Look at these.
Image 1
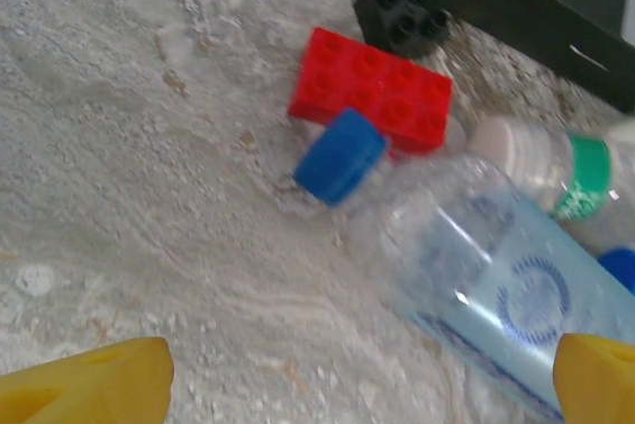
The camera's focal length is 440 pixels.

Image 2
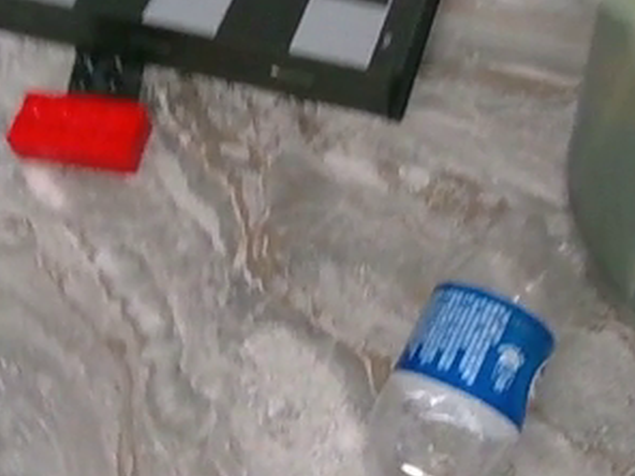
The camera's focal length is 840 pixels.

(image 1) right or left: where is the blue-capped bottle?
Right
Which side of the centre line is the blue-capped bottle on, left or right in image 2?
Right
